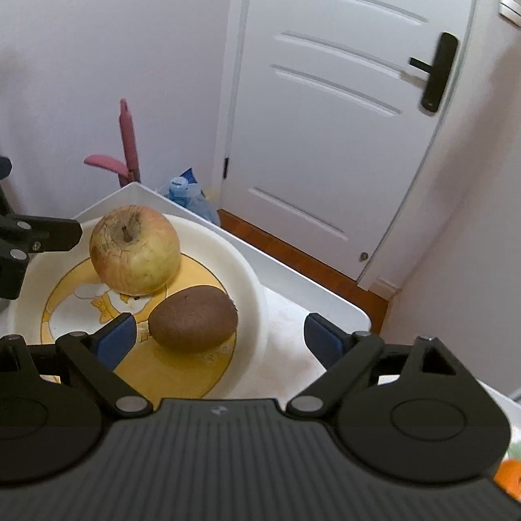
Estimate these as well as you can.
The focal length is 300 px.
Taking min over x of the image's centre point and the apple, which would be picked, the object or the centre?
the object
A puck slides from the apple horizontally toward the left border of the image. Will it go over the image's central vertical line?
no
